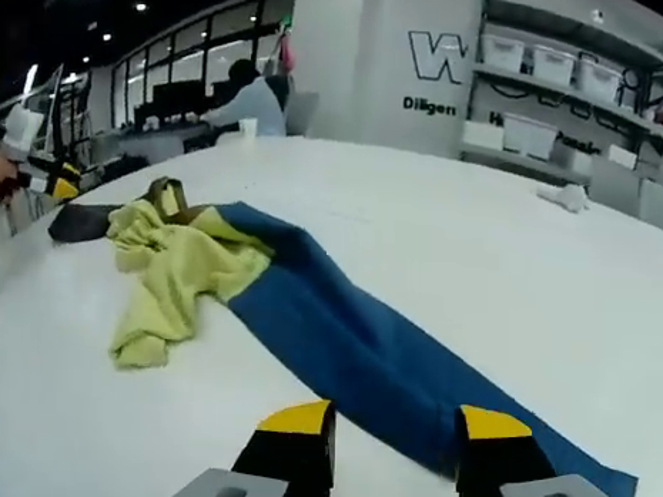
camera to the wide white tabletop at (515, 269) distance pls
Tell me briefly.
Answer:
Depth: 29.5 centimeters.
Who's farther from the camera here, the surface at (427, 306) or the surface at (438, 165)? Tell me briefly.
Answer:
the surface at (438, 165)
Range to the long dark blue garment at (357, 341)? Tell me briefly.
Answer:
About 19.5 centimeters.
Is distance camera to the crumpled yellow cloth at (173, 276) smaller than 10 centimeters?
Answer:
no
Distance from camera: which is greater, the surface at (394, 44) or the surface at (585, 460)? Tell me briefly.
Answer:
The surface at (394, 44), by depth.
